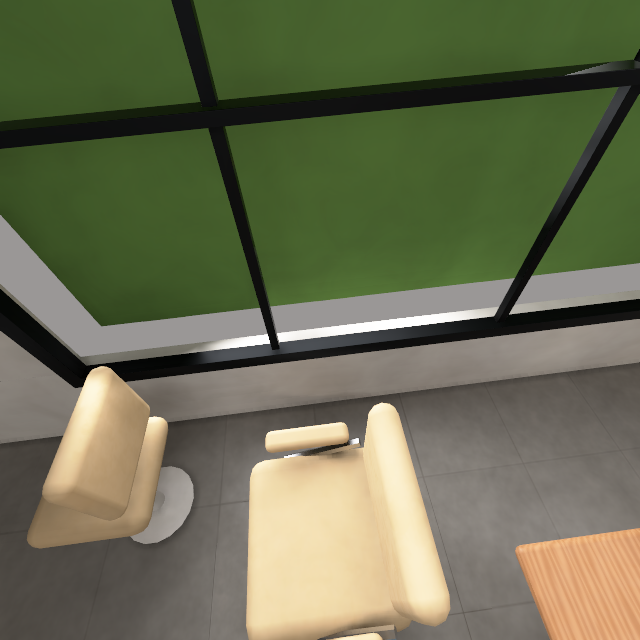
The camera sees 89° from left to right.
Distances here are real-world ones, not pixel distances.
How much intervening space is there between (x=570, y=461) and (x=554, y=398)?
1.356 feet

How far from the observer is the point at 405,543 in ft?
2.340

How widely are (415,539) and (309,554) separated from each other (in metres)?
0.522

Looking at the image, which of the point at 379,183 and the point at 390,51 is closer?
the point at 390,51

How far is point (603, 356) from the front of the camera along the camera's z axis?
220.1cm

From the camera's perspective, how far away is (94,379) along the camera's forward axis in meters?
1.162

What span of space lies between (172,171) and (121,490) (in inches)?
48.46

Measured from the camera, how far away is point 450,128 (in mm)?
1314

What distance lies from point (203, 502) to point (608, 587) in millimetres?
1821

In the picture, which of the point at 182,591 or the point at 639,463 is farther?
the point at 639,463

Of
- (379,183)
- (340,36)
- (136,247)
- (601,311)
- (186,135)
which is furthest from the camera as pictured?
(601,311)

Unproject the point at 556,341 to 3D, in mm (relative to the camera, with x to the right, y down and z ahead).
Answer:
(1436, 131, 1985)

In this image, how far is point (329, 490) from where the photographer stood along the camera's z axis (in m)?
1.189

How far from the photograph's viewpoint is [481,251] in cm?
183.3

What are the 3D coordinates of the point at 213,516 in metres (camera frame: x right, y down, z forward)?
(-0.604, 1.114, 1.852)

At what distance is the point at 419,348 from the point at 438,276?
1.473 feet

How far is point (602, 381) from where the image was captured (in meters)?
2.254

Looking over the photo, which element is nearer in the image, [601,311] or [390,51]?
[390,51]

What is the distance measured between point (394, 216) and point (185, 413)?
5.827 feet

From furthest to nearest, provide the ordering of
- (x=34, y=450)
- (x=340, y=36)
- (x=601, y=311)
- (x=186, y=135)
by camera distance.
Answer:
(x=34, y=450) → (x=601, y=311) → (x=186, y=135) → (x=340, y=36)

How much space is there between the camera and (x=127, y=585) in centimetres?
167.3

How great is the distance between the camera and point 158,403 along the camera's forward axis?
2024mm

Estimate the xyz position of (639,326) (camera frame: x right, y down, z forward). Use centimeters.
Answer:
(191.5, 3.9, 195.9)
